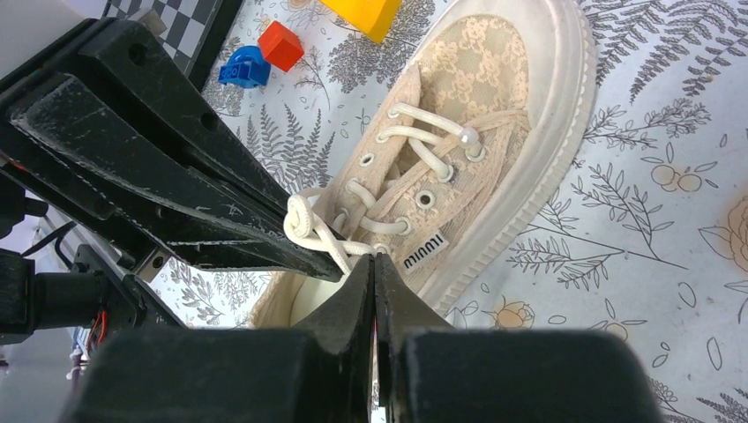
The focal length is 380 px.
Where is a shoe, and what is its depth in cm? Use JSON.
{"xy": [450, 175], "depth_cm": 17.2}
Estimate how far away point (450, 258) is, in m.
0.182
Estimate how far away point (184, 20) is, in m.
0.412
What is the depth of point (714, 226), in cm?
16.4
